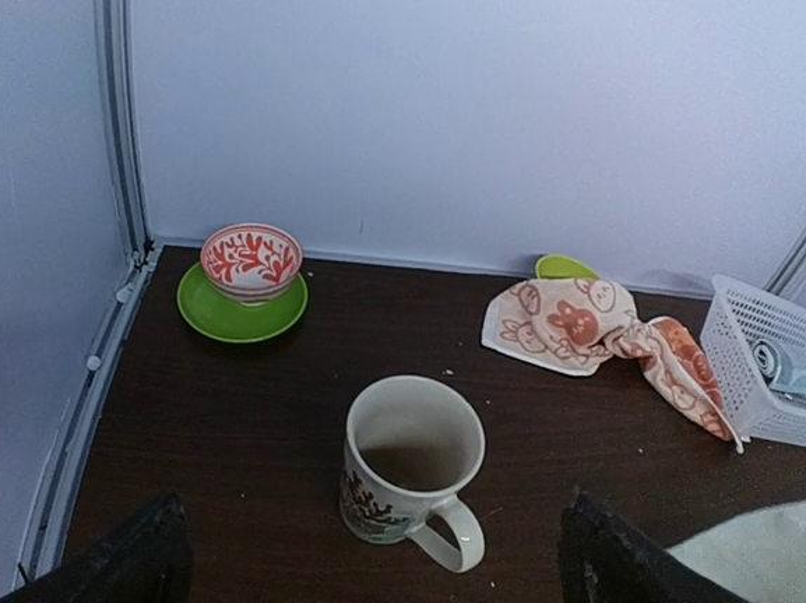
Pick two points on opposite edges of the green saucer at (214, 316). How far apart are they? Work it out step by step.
Physical span ≈ 14.5 cm
Edges: (178, 298), (303, 313)
Span in the image = √((303 − 178)² + (313 − 298)²) = 126 px
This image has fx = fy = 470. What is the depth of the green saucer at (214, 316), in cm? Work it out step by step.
Depth = focal length × physical span / span in the image = 470 × 14.5 / 126 = 54.1 cm
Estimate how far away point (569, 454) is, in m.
0.450
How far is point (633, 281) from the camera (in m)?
0.714
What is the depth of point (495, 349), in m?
0.548
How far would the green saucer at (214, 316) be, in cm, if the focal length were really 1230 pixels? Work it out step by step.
Depth = focal length × physical span / span in the image = 1230 × 14.5 / 126 = 141.5 cm
